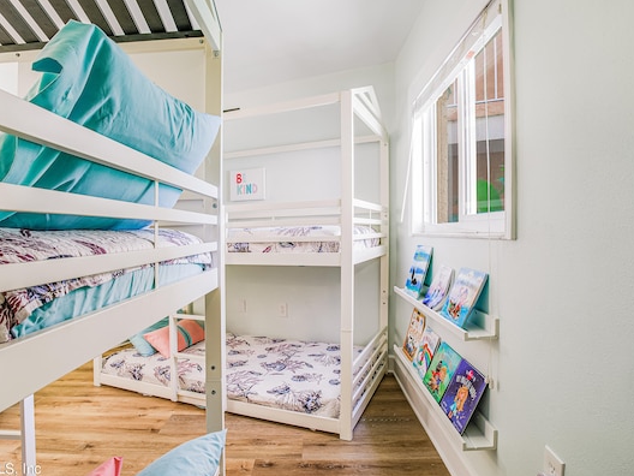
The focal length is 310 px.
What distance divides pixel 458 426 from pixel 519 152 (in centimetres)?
100

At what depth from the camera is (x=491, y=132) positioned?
126 cm

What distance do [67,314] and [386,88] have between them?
2568 millimetres

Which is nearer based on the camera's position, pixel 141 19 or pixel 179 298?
pixel 179 298

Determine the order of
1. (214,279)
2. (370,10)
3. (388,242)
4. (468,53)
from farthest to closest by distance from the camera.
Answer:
(388,242) → (370,10) → (468,53) → (214,279)

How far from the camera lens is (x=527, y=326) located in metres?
1.01

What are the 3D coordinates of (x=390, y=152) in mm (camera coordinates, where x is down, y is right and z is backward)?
(-683, 575, -2530)

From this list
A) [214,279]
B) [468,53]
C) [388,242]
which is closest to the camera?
[214,279]

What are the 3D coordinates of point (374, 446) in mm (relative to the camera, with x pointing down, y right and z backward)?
(1045, 279, -1609)

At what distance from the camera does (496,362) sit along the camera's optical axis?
3.84ft

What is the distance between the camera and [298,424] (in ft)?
5.72

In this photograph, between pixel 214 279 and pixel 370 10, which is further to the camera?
pixel 370 10

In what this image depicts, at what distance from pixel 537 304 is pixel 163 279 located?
1065 millimetres

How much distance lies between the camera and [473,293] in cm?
126

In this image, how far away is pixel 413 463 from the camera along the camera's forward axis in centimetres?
150

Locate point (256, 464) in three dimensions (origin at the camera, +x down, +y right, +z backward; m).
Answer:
(1.06, -0.29, -1.46)

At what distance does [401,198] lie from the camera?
2.31 metres

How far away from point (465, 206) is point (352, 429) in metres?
1.30

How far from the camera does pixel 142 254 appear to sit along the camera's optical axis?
67 centimetres

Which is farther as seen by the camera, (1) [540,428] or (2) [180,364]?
(2) [180,364]

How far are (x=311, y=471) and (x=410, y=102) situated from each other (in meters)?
2.16

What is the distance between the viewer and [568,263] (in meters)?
0.84

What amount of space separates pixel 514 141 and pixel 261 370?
1.90m
